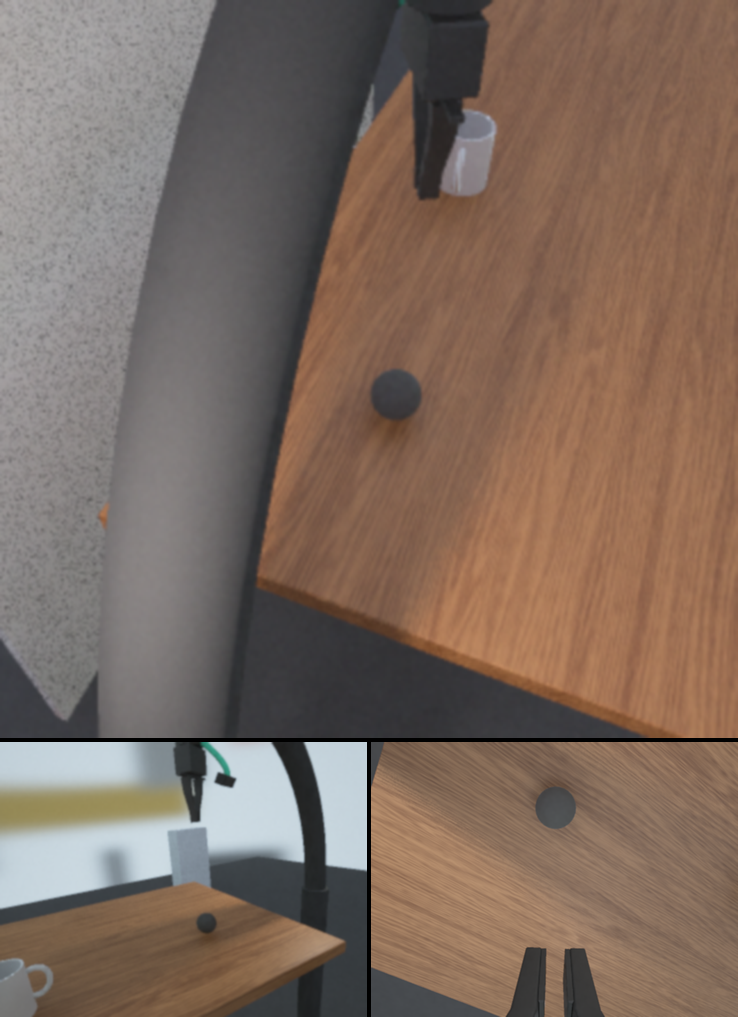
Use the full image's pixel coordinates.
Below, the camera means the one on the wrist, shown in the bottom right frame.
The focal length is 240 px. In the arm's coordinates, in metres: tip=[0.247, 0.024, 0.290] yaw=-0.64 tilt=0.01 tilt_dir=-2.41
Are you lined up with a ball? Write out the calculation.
Ball: pixel (555, 807)
Spot straight below the gripper: (555, 818)
Error right in the picture ≈ 0.001 m
Error up in the picture ≈ 0.015 m
Picture right, in the arm's axes = (cos(yaw), sin(yaw)) = (cos(-0.64), sin(-0.64)) = (0.802, -0.597)
Picture up, in the arm's axes = (-sin(yaw), cos(yaw)) = (0.597, 0.802)
Move = error right * picture right + error up * picture up = 0.001 * (0.802, -0.597) + 0.015 * (0.597, 0.802) = (0.010, 0.011) m
New position = tip + move = (0.247, 0.024) + (0.010, 0.011) = (0.257, 0.035) m
Length of the move = sqrt(0.010^2 + 0.011^2) = 0.015 m
Lined up (within 0.02 m)? 0.015 < 0.02, so yes
